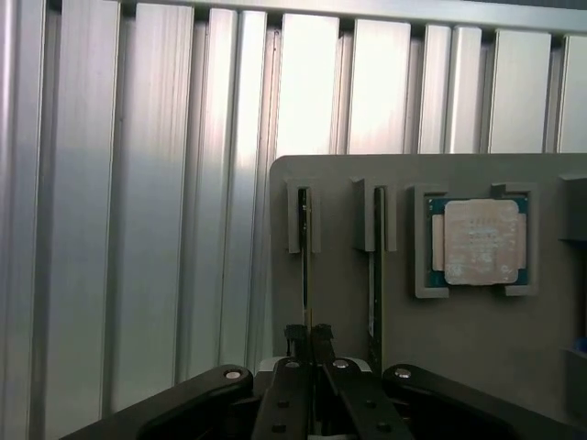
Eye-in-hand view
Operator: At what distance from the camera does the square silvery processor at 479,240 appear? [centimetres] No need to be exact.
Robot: Depth: 18 cm.
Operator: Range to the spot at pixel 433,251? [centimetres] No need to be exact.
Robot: Approximately 18 cm.
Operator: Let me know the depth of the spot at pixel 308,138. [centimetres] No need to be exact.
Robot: Maybe 20 cm.
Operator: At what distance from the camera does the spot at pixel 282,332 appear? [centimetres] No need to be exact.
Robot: The depth is 19 cm.
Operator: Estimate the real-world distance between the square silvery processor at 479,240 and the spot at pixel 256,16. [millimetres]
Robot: I get 169 mm.
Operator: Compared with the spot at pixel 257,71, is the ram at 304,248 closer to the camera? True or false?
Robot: True
